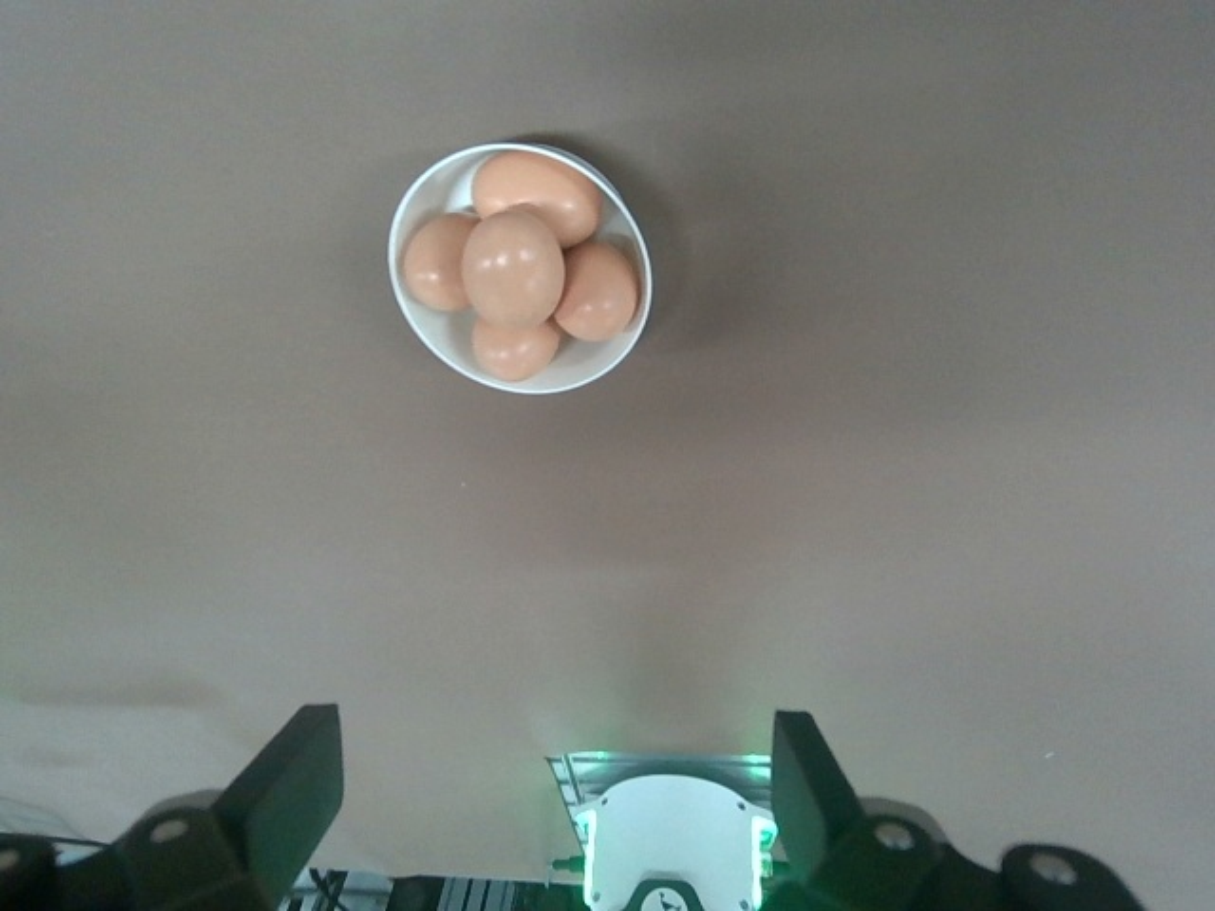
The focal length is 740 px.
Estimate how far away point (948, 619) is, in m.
0.50
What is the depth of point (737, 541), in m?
0.48
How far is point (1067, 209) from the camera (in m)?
0.33
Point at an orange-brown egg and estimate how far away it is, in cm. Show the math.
Location: (517, 179)
Opposite edges: (477, 171), (599, 218)
Size in pixels = sqrt((599 - 477)^2 + (218 - 171)^2) = 131 px
True size ≈ 5.5 cm
Depth = focal length * true size / size in pixels = 740 * 5.5 / 131 = 31.1 cm
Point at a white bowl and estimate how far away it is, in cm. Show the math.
Location: (441, 190)
Opposite edges: (461, 152), (578, 386)
Size in pixels = sqrt((578 - 461)^2 + (386 - 152)^2) = 262 px
True size ≈ 11.7 cm
Depth = focal length * true size / size in pixels = 740 * 11.7 / 262 = 33.0 cm
